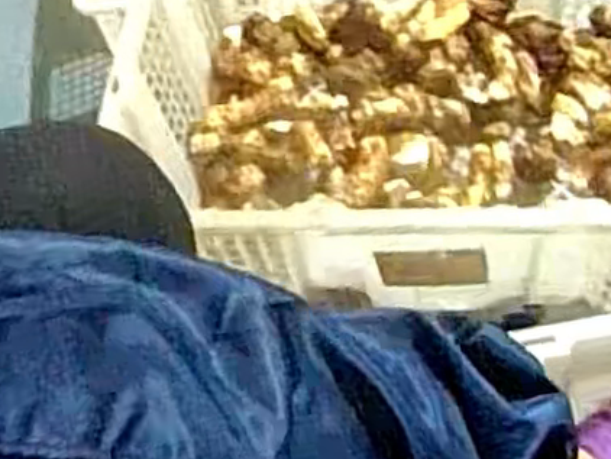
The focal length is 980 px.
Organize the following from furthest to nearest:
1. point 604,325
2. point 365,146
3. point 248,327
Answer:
point 365,146
point 604,325
point 248,327

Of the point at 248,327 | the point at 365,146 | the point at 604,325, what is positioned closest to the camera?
the point at 248,327

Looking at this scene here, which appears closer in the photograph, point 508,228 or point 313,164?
point 508,228

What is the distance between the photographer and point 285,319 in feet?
1.084

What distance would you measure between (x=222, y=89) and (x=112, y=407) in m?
0.613

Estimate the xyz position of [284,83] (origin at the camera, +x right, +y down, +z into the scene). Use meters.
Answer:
(-0.018, -0.125, 0.833)

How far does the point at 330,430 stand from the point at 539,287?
41.5 cm

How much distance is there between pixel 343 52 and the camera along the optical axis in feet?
2.801

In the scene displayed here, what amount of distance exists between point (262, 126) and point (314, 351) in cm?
52.1

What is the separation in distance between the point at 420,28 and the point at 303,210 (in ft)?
0.867

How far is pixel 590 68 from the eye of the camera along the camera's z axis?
31.78 inches

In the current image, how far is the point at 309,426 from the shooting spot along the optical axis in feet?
1.051

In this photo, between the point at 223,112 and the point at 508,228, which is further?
the point at 223,112

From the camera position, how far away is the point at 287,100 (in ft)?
2.749

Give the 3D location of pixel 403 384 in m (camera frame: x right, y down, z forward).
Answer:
(0.035, 0.054, 0.353)

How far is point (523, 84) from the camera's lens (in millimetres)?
807

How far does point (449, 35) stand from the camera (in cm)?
83.0

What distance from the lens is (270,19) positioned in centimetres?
90.3

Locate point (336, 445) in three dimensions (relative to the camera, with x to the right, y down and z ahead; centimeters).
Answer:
(1.0, 7.0, 32.9)

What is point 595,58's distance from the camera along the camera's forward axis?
31.90 inches

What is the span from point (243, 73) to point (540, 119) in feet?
0.849

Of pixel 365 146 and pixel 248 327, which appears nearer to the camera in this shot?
pixel 248 327
